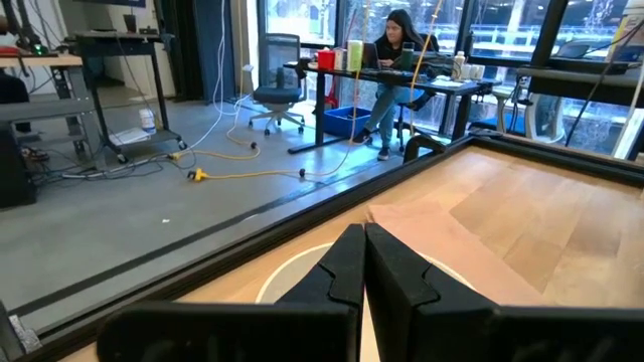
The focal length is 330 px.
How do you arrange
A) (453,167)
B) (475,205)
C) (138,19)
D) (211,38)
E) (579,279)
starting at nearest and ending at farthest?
1. (579,279)
2. (475,205)
3. (453,167)
4. (138,19)
5. (211,38)

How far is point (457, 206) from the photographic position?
0.479 m

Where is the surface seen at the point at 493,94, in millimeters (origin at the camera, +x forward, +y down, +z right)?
(1930, -538, 1005)

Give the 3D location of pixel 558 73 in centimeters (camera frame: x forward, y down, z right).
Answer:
(90.4, -30.9, 65.6)

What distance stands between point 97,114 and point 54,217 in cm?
101.3

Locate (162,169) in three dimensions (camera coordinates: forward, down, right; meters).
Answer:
(2.573, -0.117, -1.290)

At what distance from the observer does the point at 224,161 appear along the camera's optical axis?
277.4 centimetres

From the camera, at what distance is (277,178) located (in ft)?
8.266

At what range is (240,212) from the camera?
6.725ft

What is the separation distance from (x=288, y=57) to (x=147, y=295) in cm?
355.4

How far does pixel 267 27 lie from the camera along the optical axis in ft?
14.563

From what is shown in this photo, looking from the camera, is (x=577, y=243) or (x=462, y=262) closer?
(x=462, y=262)

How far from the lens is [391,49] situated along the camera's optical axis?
100.28 inches

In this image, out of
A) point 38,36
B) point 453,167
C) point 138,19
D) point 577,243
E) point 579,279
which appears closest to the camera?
point 579,279

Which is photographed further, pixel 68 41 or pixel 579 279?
pixel 68 41

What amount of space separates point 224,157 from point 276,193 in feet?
2.685

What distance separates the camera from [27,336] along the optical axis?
226mm

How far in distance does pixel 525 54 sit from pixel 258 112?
2.947 meters

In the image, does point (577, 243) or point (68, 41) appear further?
point (68, 41)

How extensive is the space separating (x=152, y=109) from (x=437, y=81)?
122.41 inches

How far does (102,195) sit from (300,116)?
210.1 centimetres

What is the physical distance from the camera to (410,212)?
457mm

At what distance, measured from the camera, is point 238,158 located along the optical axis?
2.858m
